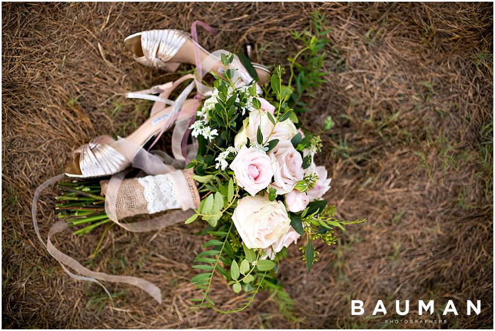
the strappy sandal located at (175, 51) observed depth (millimeters): 764
camera depth of point (29, 23) (millimeters): 798
camera depth of the burlap bouquet wrap located at (154, 194) (millimeters): 730
the bridal bouquet located at (210, 172) range from camera (millimeters): 665
distance camera to point (468, 222) (millimeters): 840
the strappy sandal located at (175, 51)–point (91, 72) distance (millimeters): 151
